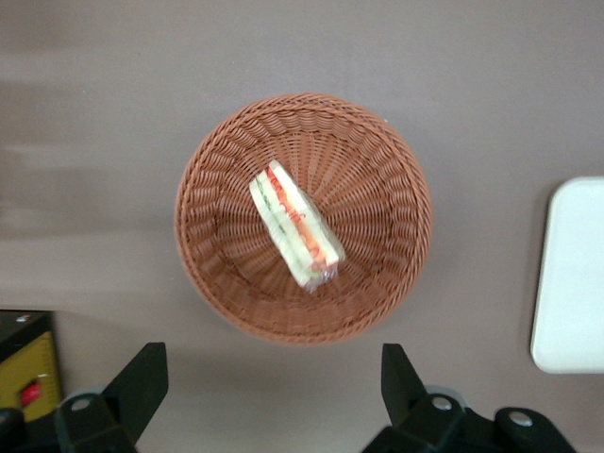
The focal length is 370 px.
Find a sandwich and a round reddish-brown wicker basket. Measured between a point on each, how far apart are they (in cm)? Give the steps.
Sandwich: at (294, 238), depth ≈ 36.5 cm
Round reddish-brown wicker basket: at (203, 236), depth ≈ 44.5 cm
Difference in the image plane ≈ 11.3 cm
Depth difference = 44.5 - 36.5 = 8.0 cm
Distance = √(difference in the image plane² + depth difference²) = √(11.3² + 8.0²) = 13.8 cm
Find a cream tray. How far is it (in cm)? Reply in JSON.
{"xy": [570, 274], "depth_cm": 47.9}
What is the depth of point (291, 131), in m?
0.43
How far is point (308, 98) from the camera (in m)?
0.38
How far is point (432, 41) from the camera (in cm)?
42.1
